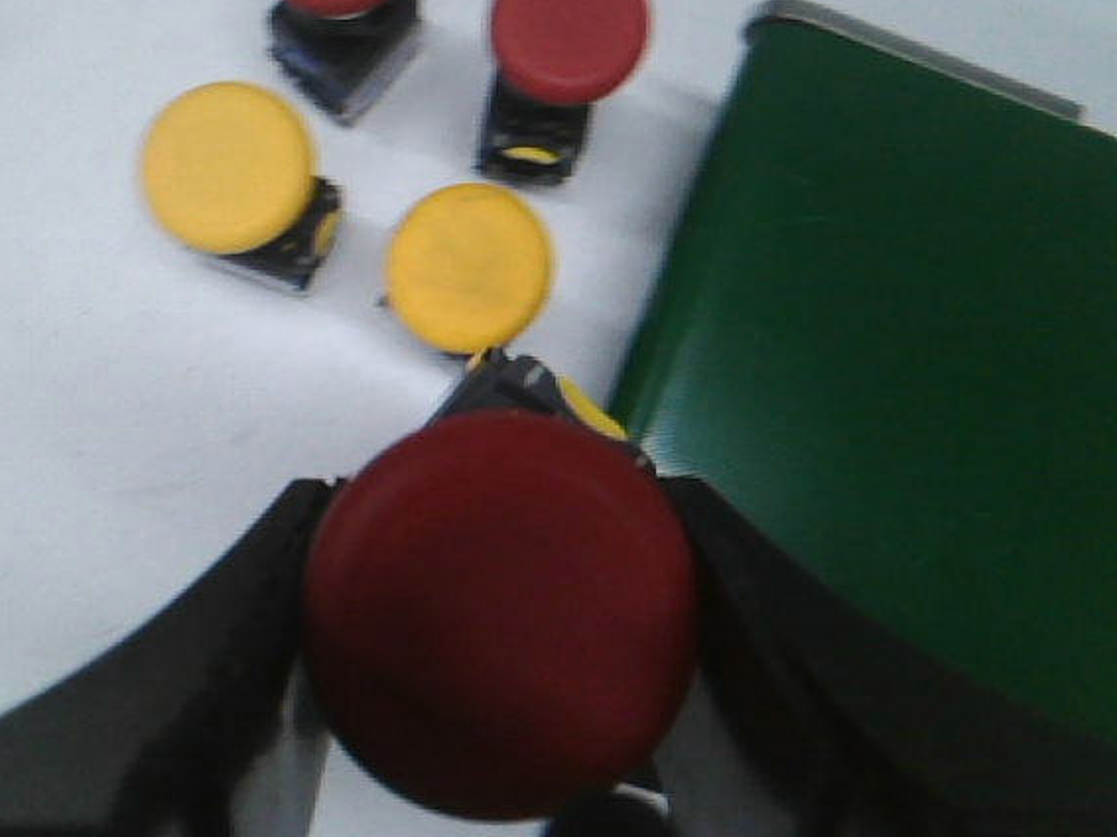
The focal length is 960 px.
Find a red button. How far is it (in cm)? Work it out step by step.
Position in the image: (572, 4)
Edge pixels: (491, 24), (647, 24)
Size in the image = 647 - 491 = 156 px
True size: about 3.6 cm
Distance from the camera = focal length * true size / size in the image = 960 * 3.6 / 156 = 22.2 cm
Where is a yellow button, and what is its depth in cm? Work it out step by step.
Position in the image: (225, 166)
Edge pixels: (142, 168), (312, 168)
Size in the image = 312 - 142 = 170 px
True size: about 3.6 cm
Distance from the camera = focal length * true size / size in the image = 960 * 3.6 / 170 = 20.3 cm
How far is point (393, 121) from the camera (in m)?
0.291
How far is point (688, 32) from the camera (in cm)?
30.1
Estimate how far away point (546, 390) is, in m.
0.162
